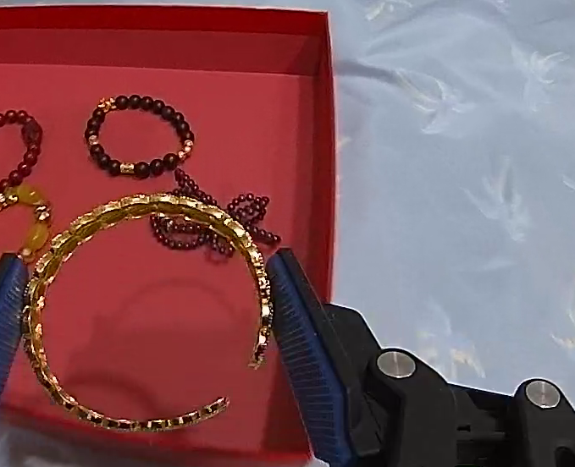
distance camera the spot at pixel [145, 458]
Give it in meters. about 0.188 m
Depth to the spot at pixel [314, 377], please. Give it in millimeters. about 93 mm
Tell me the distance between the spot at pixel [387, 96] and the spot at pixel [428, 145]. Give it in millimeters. about 43 mm
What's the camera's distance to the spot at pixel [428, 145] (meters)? about 0.296 m
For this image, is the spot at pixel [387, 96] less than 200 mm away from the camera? no
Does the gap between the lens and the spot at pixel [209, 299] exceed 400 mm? no
